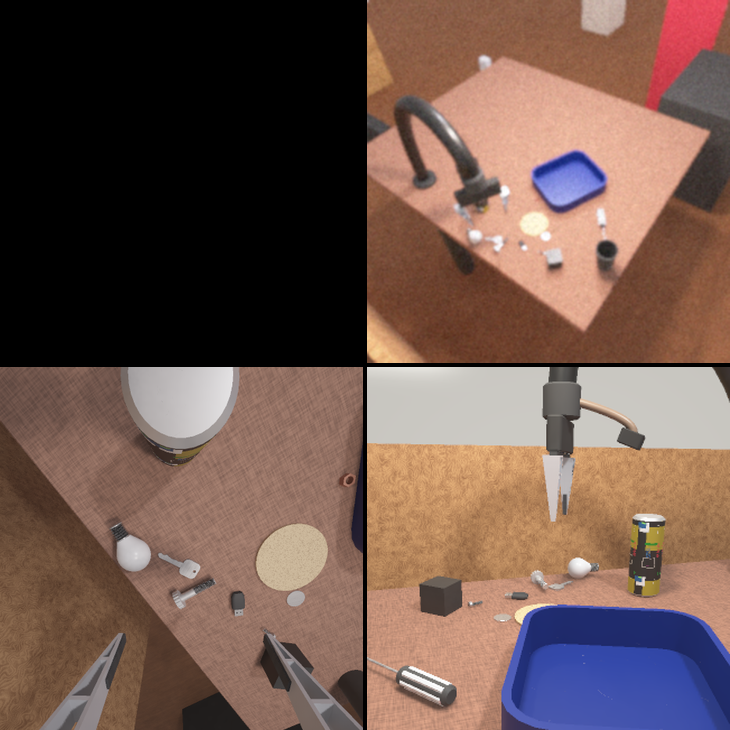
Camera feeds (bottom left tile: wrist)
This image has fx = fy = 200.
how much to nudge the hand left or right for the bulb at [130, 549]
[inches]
Probably 2.6 inches to the left.

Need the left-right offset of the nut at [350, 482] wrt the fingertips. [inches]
That's 7.1 inches to the right.

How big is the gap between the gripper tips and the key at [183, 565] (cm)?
I'd put it at 12.1 centimetres.

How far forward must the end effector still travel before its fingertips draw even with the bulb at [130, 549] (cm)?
Around 8.7 centimetres to go.

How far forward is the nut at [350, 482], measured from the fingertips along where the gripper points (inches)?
Estimated 5.2 inches.

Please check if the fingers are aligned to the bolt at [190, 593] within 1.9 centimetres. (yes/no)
No

